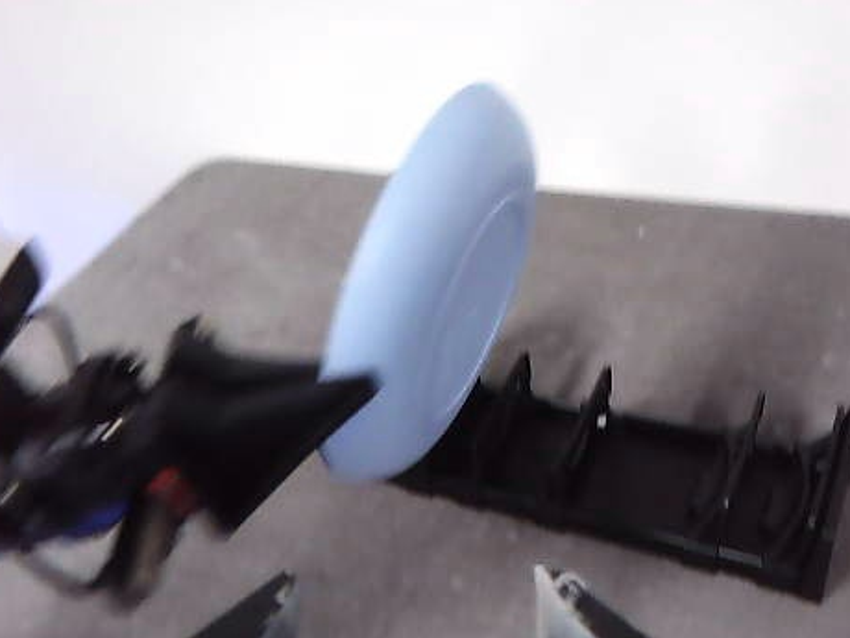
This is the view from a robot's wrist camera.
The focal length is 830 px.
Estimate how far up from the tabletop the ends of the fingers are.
42.2 cm

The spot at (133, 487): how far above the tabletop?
27.3 cm

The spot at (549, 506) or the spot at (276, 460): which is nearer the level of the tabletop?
The spot at (549, 506)

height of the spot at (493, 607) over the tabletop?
0.0 cm

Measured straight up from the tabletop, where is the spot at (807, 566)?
3.6 cm

